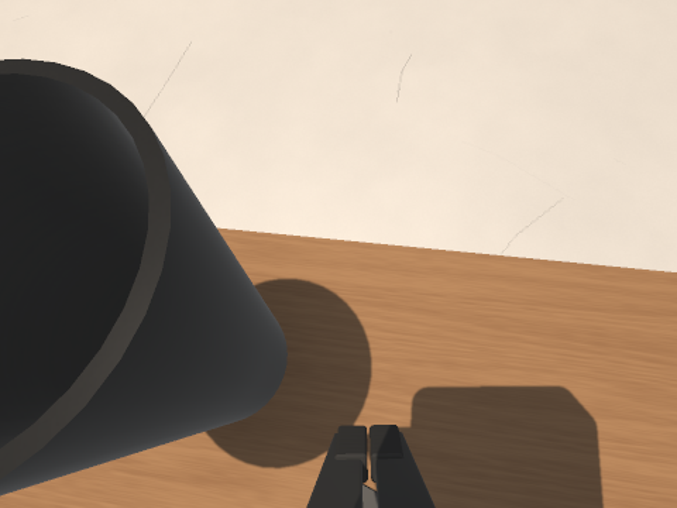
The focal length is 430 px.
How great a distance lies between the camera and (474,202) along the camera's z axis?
0.178 m

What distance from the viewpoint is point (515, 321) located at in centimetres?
15.8

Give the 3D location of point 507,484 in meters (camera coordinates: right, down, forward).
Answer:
(0.056, 0.076, 0.139)

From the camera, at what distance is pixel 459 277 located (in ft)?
0.545

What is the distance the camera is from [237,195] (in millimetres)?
191

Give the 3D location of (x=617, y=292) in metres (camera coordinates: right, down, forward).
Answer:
(0.105, 0.015, 0.157)

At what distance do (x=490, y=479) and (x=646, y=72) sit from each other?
190mm

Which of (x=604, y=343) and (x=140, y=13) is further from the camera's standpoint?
(x=140, y=13)

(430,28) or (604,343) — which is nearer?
(604,343)

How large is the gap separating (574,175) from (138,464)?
0.669 ft

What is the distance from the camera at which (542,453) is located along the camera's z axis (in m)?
0.141

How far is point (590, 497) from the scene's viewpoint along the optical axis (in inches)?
5.33

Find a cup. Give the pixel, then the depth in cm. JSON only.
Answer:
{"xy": [54, 284], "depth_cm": 11.1}

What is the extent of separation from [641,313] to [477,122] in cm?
10.3

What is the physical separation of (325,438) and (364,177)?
0.107m

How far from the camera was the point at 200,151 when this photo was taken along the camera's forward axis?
0.663 ft

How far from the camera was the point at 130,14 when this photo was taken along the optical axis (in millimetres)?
240
